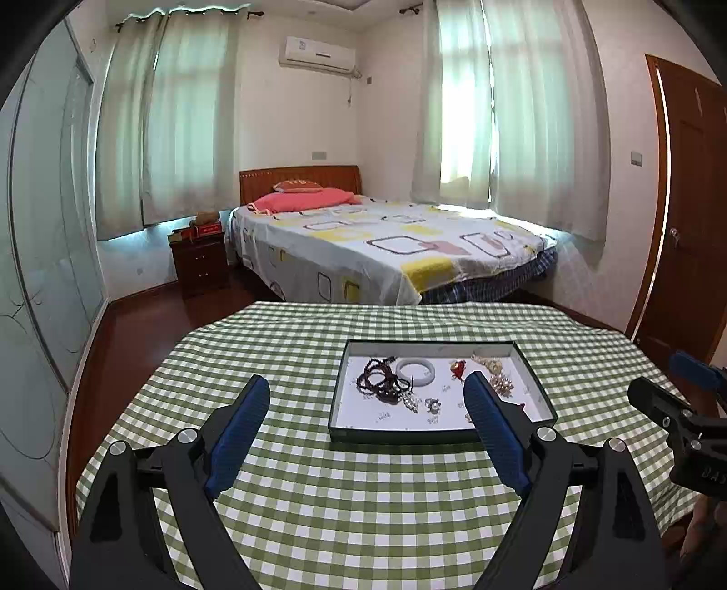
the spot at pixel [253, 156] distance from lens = 2.20 m
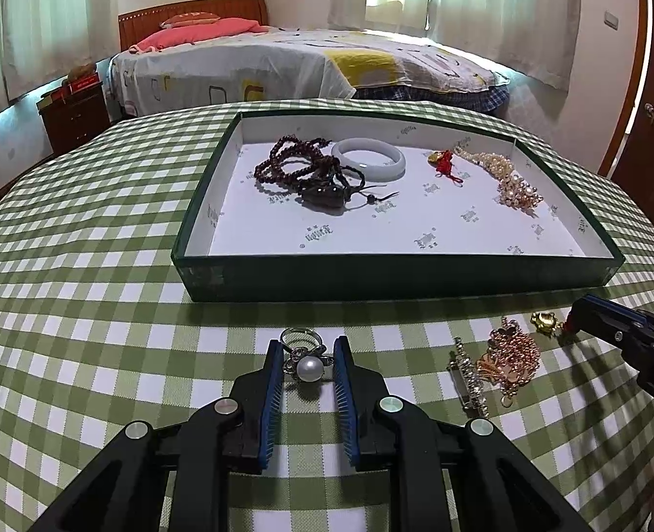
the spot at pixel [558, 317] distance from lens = 0.16 m
